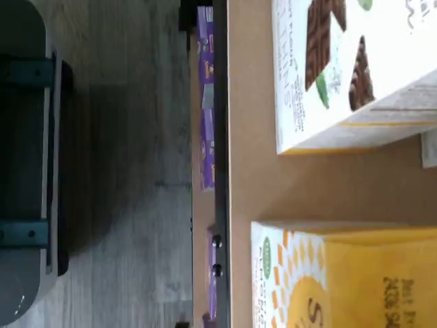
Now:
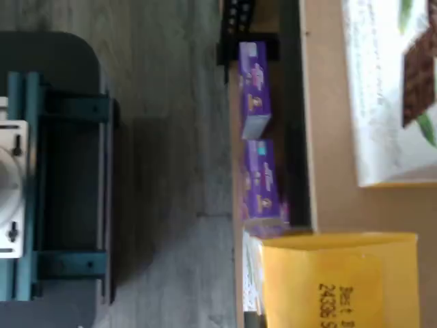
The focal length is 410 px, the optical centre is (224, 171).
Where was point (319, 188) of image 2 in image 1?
[237, 154]
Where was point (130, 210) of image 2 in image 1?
[86, 178]
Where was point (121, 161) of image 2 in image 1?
[77, 128]
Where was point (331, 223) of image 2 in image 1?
[247, 189]
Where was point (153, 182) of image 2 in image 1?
[111, 151]
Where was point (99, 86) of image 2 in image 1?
[45, 49]
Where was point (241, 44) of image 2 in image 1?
[199, 8]
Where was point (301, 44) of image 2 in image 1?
[227, 1]
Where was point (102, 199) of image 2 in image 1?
[48, 166]
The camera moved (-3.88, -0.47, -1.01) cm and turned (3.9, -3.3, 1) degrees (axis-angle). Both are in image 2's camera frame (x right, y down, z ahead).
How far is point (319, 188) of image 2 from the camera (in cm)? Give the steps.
Same point in image 1: (237, 154)
Lens distortion: small
With the camera's turn undone = (237, 154) rotated by (-3.9, 3.3, -1) degrees = (261, 181)
Disparity in x = 261 − 319 = -58 px
Pixels from centre = 261 − 224 = 37 px
Depth = (focal length × move right − pixels from centre × move ahead) ÷ disparity = (410 × (-3.88) − 37 × (-1.01)) ÷ (-58) = (-1590.8 − (-37.37)) ÷ (-58) = -1553.43 ÷ (-58) = 26.8 cm
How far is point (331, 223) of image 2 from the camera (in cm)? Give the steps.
Same point in image 1: (247, 189)
Lens distortion: small
With the camera's turn undone = (247, 189) rotated by (-3.9, 3.3, -1) degrees = (272, 217)
Disparity in x = 272 − 331 = -59 px
Pixels from centre = 272 − 224 = 48 px
Depth = (focal length × move right − pixels from centre × move ahead) ÷ disparity = (410 × (-3.88) − 48 × (-1.01)) ÷ (-59) = (-1590.8 − (-48.48)) ÷ (-59) = -1542.32 ÷ (-59) = 26.1 cm
